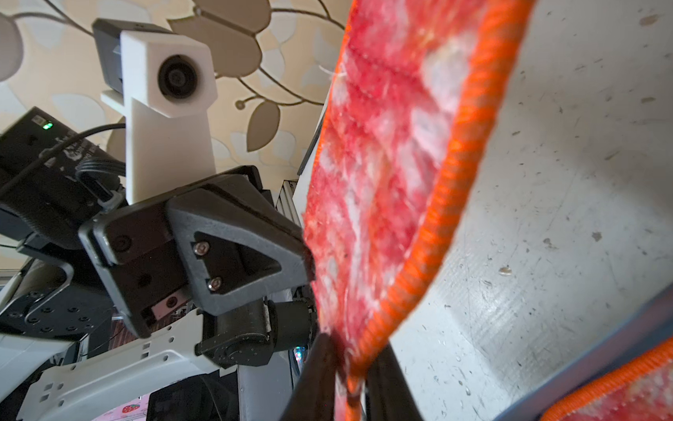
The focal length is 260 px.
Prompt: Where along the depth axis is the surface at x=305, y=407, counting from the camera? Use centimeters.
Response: 6.6cm.

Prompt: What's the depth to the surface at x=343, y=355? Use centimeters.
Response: 8.6cm.

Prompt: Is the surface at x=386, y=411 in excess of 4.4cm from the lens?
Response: Yes.

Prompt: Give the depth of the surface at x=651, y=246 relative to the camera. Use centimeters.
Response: 12.0cm.

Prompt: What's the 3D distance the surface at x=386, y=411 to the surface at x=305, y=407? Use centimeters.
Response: 2.0cm.

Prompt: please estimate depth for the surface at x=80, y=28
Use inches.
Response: 14.7in.

